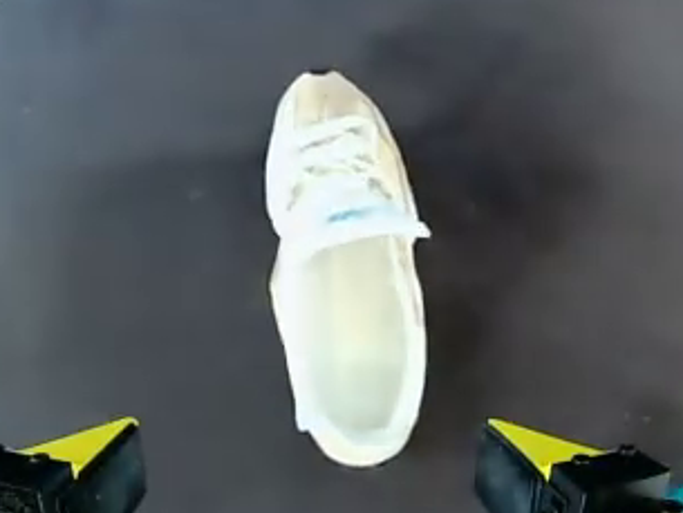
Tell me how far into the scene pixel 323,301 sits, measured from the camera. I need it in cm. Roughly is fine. From where the picture was taken, pixel 323,301 is about 29 centimeters away.
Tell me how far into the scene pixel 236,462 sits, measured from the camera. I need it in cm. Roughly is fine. From where the picture was taken, pixel 236,462 is about 36 centimeters away.
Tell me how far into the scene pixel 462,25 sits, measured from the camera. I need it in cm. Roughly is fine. From where the picture was taken, pixel 462,25 is about 42 centimeters away.
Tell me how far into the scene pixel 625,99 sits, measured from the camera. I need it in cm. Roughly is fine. From where the picture was taken, pixel 625,99 is about 41 centimeters away.
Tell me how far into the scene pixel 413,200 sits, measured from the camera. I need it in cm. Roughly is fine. From where the picture was taken, pixel 413,200 is about 39 centimeters away.
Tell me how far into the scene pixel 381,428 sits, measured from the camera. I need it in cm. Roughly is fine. From where the picture was taken, pixel 381,428 is about 27 centimeters away.
